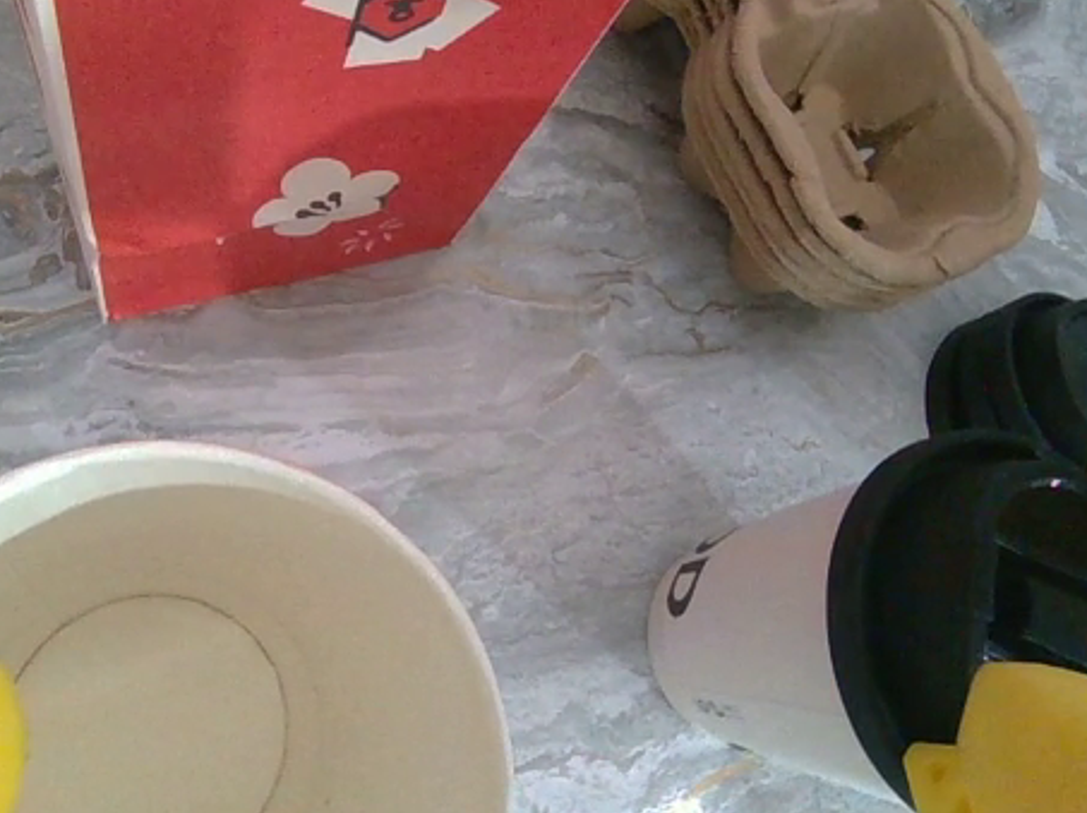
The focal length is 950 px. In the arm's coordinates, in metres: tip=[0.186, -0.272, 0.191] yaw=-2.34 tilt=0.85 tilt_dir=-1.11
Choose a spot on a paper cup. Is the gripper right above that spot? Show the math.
Paper cup: at (265, 711)
Going straight down, the gripper lands at: (300, 704)
Offset right in the image ≈ -0.003 m
Offset up in the image ≈ -0.001 m
Image right, in the arm's axes = (cos(yaw), sin(yaw)) = (cos(-2.34), sin(-2.34)) = (-0.696, -0.718)
Image up, in the arm's axes = (-sin(yaw), cos(yaw)) = (0.718, -0.696)
Move = offset right × image right + offset up × image up = -0.003 × (-0.696, -0.718) + (-0.001) × (0.718, -0.696) = (0.001, 0.003) m
Goal = tip + move = (0.186, -0.272) + (0.001, 0.003) = (0.187, -0.269) m
Length of the move = √(0.001² + 0.003²) = 0.003 m
Lined up (within 0.02 m)? 0.003 < 0.02, so yes
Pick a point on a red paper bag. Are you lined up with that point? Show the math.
Red paper bag: at (308, 3)
Going straight down, the gripper lands at: (300, 704)
Offset right in the image ≈ -0.017 m
Offset up in the image ≈ 0.111 m
Image right, in the arm's axes = (cos(yaw), sin(yaw)) = (cos(-2.34), sin(-2.34)) = (-0.696, -0.718)
Image up, in the arm's axes = (-sin(yaw), cos(yaw)) = (0.718, -0.696)
Move = offset right × image right + offset up × image up = -0.017 × (-0.696, -0.718) + 0.111 × (0.718, -0.696) = (0.092, -0.065) m
Goal = tip + move = (0.186, -0.272) + (0.092, -0.065) = (0.278, -0.337) m
Length of the move = √(0.092² + (-0.065)²) = 0.113 m
Lined up (within 0.02 m)? 0.113 ≥ 0.02, so no
